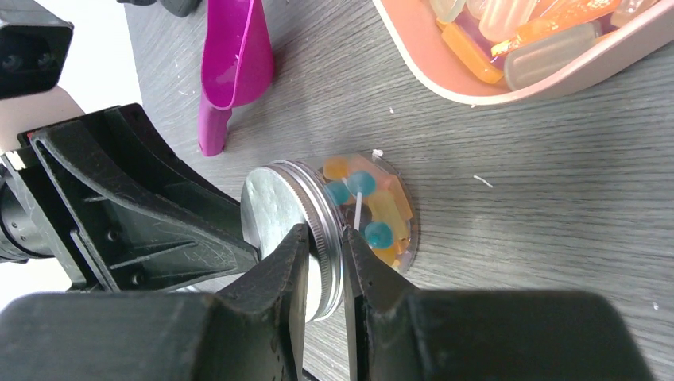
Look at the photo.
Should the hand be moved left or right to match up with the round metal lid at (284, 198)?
Left.
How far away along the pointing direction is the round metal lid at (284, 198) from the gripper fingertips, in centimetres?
1.7 centimetres.
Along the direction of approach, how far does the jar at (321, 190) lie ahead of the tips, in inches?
0.7 inches.
